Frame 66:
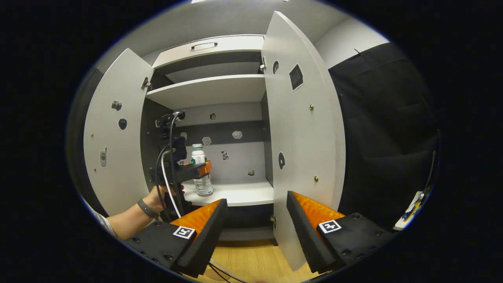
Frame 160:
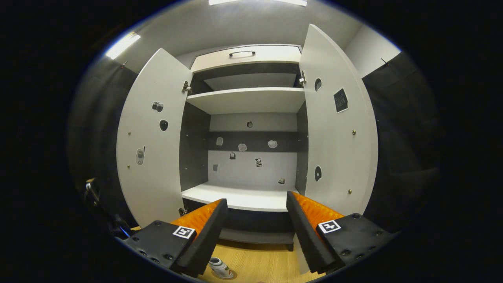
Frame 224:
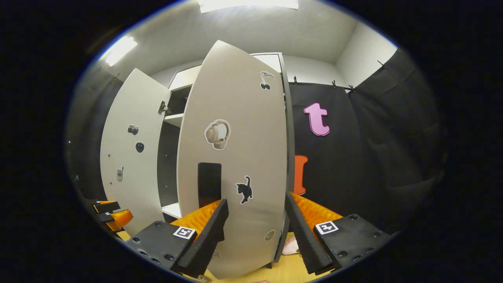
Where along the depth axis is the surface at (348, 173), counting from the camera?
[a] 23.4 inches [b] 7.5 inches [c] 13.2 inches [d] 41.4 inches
a
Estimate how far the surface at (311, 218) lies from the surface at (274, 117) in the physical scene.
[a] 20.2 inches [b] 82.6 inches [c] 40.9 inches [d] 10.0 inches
d
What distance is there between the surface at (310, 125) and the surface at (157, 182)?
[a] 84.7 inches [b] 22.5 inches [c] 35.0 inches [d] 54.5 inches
c
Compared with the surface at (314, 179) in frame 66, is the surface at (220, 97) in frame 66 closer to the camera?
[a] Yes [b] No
b
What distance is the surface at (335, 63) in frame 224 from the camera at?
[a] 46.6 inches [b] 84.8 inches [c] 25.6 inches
a
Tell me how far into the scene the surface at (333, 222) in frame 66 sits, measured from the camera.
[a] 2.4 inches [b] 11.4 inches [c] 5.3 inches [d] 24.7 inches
a
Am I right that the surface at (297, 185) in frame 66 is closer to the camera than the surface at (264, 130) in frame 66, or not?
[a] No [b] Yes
b
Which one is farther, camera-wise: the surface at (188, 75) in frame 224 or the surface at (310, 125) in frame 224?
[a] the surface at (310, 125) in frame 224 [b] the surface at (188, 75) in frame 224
a
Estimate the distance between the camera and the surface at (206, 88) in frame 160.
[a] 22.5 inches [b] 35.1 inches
a
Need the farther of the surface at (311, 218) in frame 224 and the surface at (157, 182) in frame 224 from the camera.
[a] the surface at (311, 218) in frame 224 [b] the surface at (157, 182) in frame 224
b
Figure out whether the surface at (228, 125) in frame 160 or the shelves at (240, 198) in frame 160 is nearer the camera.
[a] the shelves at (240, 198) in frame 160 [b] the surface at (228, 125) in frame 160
a
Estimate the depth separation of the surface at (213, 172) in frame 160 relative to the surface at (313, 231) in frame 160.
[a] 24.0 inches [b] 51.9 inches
a
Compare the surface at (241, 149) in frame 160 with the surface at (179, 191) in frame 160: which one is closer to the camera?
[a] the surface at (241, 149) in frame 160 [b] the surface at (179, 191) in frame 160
b
